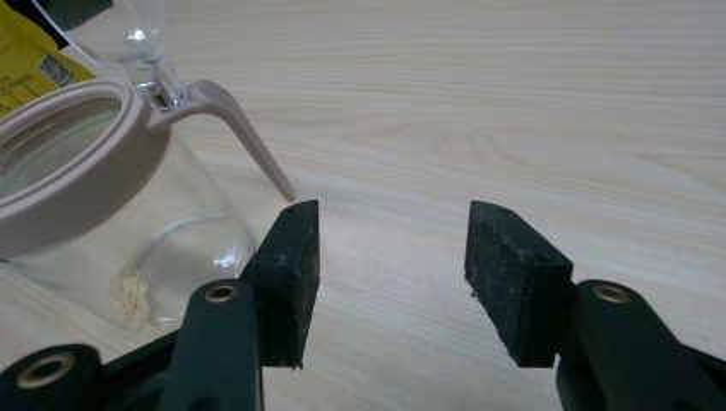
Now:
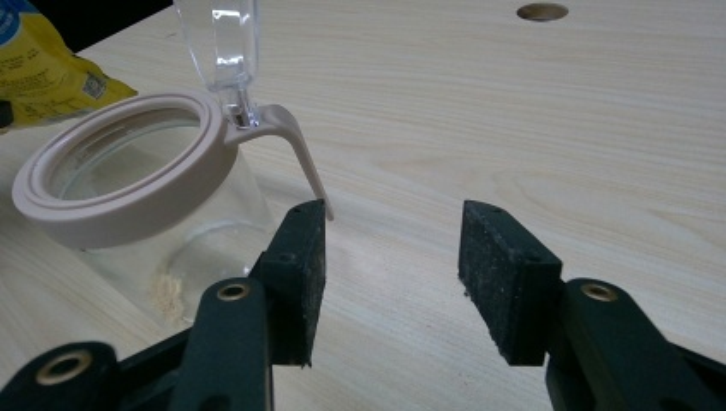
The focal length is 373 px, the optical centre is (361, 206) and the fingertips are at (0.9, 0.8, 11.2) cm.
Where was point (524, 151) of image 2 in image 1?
[499, 107]
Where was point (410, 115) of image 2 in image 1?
[378, 83]
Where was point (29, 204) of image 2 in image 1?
out of view
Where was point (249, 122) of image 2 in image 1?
[172, 102]
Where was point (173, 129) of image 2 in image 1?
[107, 121]
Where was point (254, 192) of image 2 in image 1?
[203, 180]
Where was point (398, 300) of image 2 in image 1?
[368, 278]
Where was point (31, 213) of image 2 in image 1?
out of view
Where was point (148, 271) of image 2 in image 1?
[107, 273]
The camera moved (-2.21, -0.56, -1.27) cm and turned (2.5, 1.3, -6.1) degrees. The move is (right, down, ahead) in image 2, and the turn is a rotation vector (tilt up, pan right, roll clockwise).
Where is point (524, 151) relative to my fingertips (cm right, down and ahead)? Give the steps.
Same point in image 1: (499, 107)
Lens distortion: small
With the camera's turn undone = (499, 107) rotated by (-2.5, -1.3, 6.1) degrees = (497, 139)
Parallax in x = 497 - 524 = -27 px
Pixels from centre = 497 - 361 = 136 px
Depth = (focal length × move right - pixels from centre × move ahead) / parallax = (373 × (-2.21) - 136 × (-1.27)) / (-27) = (-824.33 - (-172.72)) / (-27) = -651.61 / (-27) = 24.1 cm
Right of the camera = (x - centre x) × depth / focal length = (524 - 361) × 24.1 / 373 = 10.5 cm
Down from the camera = (y - centre y) × depth / focal length = (151 - 206) × 24.1 / 373 = -3.6 cm
From the fingertips = (right, down, depth) - fingertips = (10.5, -3.6, 24.1) - (0.9, 0.8, 11.2) = (9.6, -4.4, 12.9) cm
Would the fingertips close on that exact spot? no
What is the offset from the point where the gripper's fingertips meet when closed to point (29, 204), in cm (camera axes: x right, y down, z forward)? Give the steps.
Same point in image 1: out of view, so can't triangulate
Depth ≈ 12.5 cm
Right of the camera = (x - centre x) × depth / focal length = (29 - 361) × 12.5 / 373 = -11.1 cm
Down from the camera = (y - centre y) × depth / focal length = (204 - 206) × 12.5 / 373 = -0.1 cm
From the fingertips = (right, down, depth) - fingertips = (-11.1, -0.1, 12.5) - (0.9, 0.8, 11.2) = (-12.0, -0.9, 1.3) cm
Would the fingertips close on that exact spot? no
